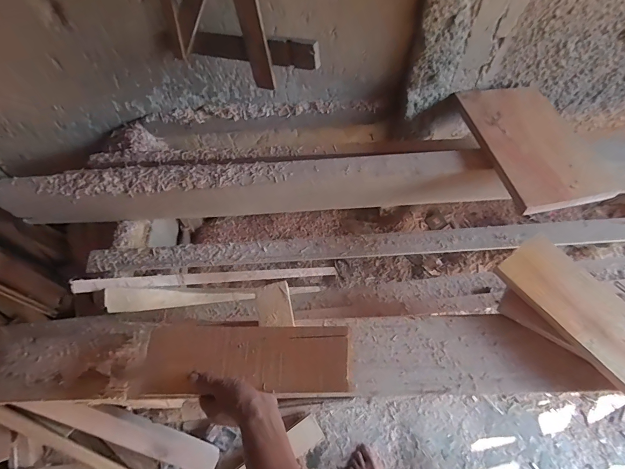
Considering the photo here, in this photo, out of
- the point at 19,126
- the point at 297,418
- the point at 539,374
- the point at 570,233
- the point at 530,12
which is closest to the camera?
the point at 539,374

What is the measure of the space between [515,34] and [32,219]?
1222 mm

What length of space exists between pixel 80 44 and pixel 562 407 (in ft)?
5.642

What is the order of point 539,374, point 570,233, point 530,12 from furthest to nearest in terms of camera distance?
point 570,233
point 530,12
point 539,374

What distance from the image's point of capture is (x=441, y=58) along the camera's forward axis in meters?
0.778

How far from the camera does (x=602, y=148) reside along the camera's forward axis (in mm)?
821

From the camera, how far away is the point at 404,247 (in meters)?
0.840

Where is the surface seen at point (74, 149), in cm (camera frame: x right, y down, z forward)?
(-72.4, -25.8, 107.1)

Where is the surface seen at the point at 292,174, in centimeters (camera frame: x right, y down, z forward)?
(-4.6, -13.6, 80.0)

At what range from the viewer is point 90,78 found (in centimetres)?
85.4

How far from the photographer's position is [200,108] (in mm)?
932

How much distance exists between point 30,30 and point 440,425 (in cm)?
152.5

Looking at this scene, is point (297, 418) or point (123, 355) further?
point (297, 418)

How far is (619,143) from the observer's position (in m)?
0.804

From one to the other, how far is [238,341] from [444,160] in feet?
1.885

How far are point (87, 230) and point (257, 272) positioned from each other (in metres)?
0.534

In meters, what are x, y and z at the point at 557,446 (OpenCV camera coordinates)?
(0.790, 0.683, 1.136)

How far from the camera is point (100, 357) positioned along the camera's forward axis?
65.2cm

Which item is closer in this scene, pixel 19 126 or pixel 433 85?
pixel 433 85

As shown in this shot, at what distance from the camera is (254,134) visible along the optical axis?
1.027 metres

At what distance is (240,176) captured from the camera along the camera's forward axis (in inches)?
31.89

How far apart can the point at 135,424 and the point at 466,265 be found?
3.884 feet

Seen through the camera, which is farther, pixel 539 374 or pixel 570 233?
pixel 570 233
